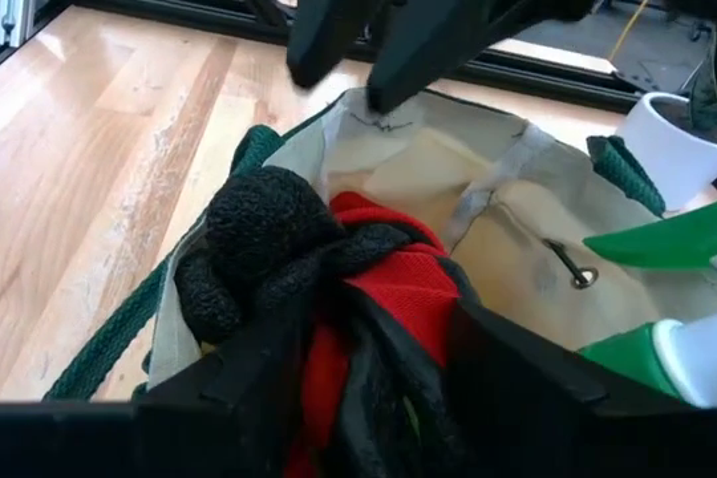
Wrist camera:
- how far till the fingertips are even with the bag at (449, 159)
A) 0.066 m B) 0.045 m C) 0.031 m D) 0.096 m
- D
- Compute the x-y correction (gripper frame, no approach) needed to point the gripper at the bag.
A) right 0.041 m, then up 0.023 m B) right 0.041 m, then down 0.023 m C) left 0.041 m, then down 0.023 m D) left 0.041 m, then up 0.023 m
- A
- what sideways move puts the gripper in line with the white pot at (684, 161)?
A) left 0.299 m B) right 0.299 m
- B
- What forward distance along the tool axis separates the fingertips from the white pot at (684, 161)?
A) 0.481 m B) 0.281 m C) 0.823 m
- B
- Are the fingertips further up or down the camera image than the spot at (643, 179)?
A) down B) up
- A
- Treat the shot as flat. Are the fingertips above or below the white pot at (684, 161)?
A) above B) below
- B
